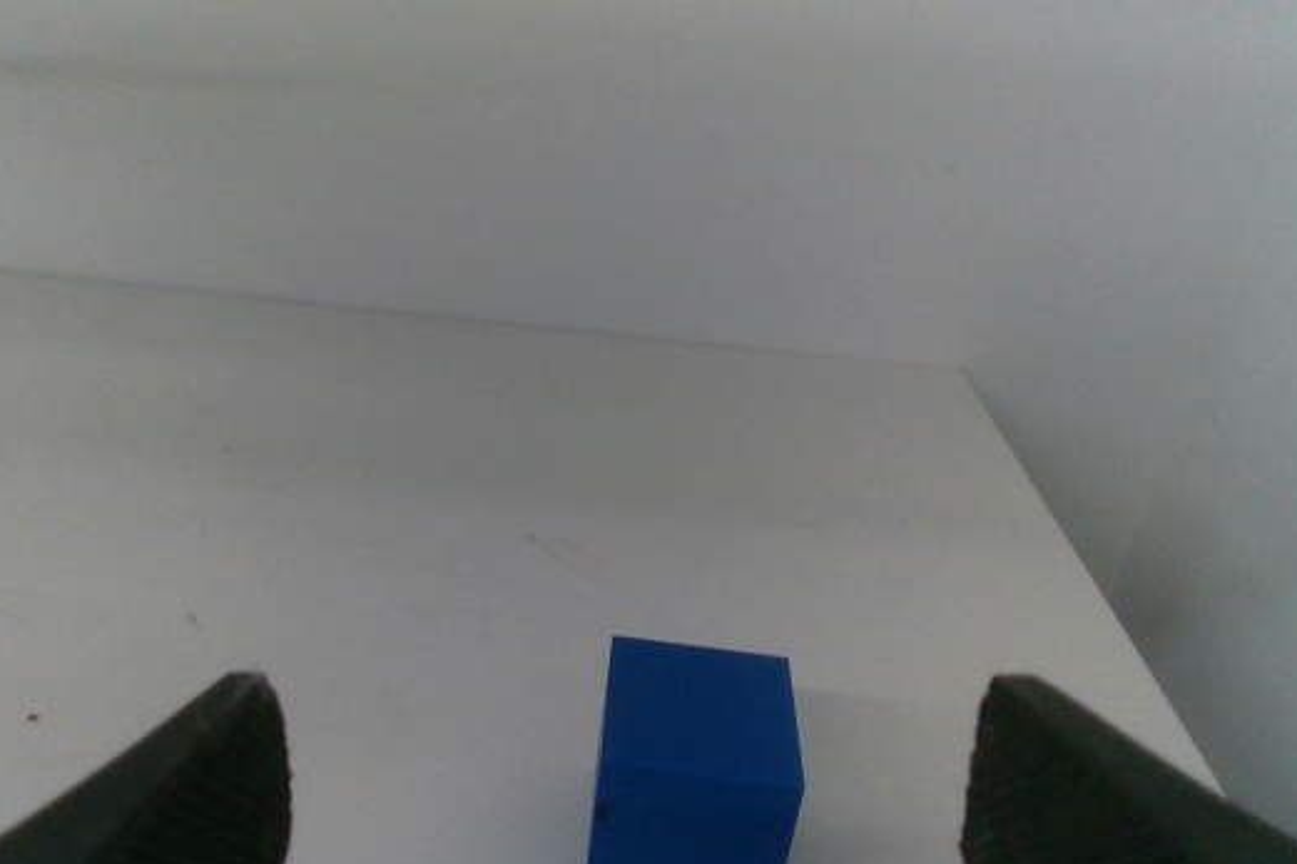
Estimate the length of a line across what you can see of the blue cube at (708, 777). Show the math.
Real size ≈ 4.7 cm
Endpoints: (599, 765), (802, 788)
Apparent size = sqrt((802 - 599)^2 + (788 - 765)^2) = 204 px
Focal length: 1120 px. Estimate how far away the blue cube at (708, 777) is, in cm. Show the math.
Depth = focal length * real size / apparent size = 1120 * 4.7 / 204 = 25.8 cm
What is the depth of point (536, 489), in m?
0.482
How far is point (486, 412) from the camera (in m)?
0.549
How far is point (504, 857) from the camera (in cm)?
29.9
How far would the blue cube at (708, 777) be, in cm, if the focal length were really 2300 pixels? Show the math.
Depth = focal length * real size / apparent size = 2300 * 4.7 / 204 = 53.0 cm
